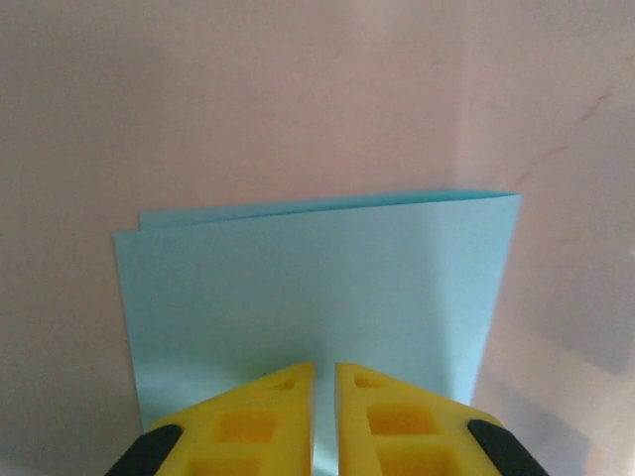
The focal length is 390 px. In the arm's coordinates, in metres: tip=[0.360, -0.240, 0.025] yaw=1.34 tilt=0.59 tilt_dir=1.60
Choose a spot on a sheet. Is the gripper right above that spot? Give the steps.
Sheet: at (317, 288)
Where the gripper would land: (315, 373)
Offset right in the picture ≈ 0.001 m
Offset up in the picture ≈ 0.024 m
Picture right, in the arm's axes = (cos(yaw), sin(yaw)) = (cos(1.34), sin(1.34)) = (0.229, 0.973)
Picture up, in the arm's axes = (-sin(yaw), cos(yaw)) = (-0.973, 0.229)
Move = offset right × picture right + offset up × picture up = 0.001 × (0.229, 0.973) + 0.024 × (-0.973, 0.229) = (-0.023, 0.006) m
Target = tip + move = (0.360, -0.240) + (-0.023, 0.006) = (0.337, -0.234) m
Length of the move = √((-0.023)² + 0.006²) = 0.024 m
Lined up (within 0.02 m)? 0.024 ≥ 0.02, so no
